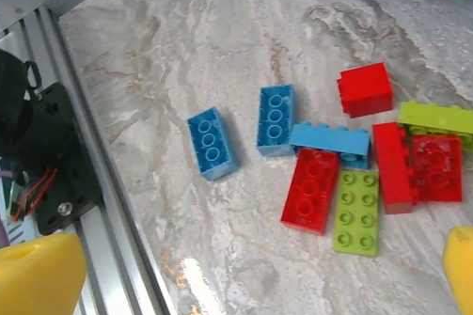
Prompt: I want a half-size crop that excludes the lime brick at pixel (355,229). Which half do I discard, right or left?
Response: Right.

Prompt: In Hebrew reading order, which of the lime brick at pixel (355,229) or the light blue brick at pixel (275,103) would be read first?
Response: The lime brick.

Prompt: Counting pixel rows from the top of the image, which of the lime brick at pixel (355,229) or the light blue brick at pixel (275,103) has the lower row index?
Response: The light blue brick.

